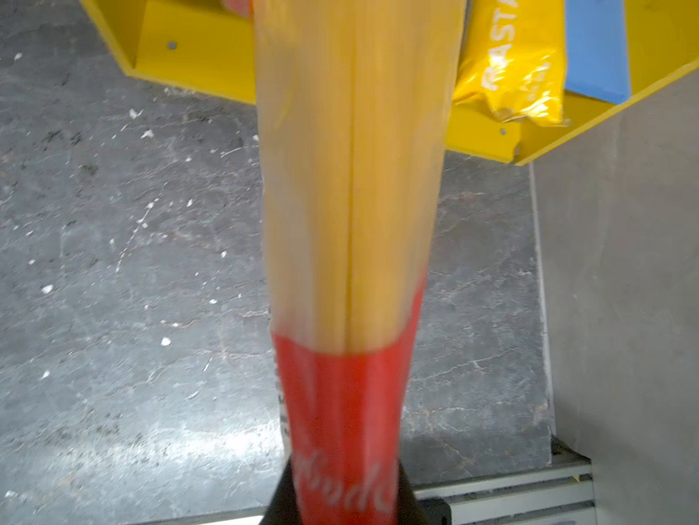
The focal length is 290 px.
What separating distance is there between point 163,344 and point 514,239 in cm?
44.4

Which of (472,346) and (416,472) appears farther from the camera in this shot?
(472,346)

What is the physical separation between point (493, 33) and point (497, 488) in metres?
0.445

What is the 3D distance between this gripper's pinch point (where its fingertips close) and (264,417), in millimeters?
244

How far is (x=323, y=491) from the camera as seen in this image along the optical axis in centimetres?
5.3

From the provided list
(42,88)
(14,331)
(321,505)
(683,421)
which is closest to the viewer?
(321,505)

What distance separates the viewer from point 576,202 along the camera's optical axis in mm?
434

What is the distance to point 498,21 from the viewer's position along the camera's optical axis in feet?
0.724

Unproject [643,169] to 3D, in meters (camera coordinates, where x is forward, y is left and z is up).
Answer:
(0.361, -0.353, 0.104)

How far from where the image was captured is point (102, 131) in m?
0.293

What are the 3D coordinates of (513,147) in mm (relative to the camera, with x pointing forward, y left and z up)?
(421, -232, 153)

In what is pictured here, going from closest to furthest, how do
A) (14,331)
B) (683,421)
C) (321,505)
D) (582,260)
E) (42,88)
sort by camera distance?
(321,505), (14,331), (42,88), (683,421), (582,260)

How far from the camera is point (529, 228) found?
42.3cm

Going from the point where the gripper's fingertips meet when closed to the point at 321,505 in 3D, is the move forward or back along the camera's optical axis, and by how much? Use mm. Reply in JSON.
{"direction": "back", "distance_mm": 41}

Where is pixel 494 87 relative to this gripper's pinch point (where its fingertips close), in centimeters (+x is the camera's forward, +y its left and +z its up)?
(12.7, -11.1, 17.3)

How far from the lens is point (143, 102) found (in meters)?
0.308

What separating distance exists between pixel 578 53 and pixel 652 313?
280 millimetres

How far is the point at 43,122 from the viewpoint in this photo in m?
0.281

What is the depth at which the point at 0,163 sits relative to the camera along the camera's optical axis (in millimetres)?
267

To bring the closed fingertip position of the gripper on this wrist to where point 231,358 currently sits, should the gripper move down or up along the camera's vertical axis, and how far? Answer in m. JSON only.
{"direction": "down", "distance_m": 0.042}

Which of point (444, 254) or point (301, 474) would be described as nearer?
point (301, 474)

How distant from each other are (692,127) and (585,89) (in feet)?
0.469

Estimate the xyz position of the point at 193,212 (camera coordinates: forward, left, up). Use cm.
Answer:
(30.7, 16.5, 4.9)

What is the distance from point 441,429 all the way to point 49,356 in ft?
1.331

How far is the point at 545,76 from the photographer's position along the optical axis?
21.6 cm

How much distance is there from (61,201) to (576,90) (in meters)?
0.507
